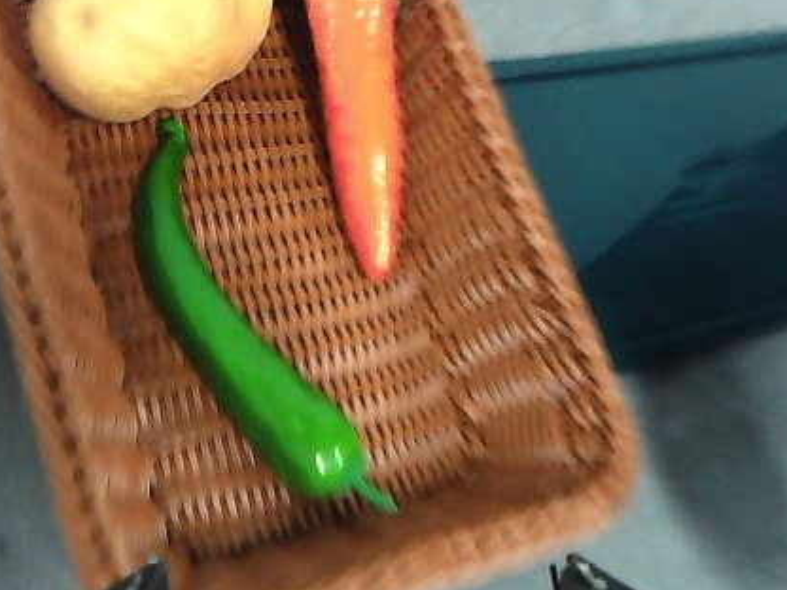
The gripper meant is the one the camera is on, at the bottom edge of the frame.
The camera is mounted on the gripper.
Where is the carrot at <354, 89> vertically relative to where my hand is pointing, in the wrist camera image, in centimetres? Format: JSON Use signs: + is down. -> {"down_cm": -7.3}
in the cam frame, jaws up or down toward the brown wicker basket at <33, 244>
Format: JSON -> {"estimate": "up"}
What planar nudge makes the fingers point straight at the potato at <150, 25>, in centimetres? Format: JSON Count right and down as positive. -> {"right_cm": -7.5, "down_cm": -9.3}
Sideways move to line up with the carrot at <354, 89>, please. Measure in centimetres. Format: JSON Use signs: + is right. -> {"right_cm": -0.4}
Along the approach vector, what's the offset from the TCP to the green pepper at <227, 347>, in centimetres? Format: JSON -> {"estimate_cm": 17.4}
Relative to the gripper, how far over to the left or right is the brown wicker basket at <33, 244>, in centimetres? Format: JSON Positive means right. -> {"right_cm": -10.3}
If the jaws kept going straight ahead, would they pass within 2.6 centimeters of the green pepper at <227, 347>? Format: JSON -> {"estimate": false}
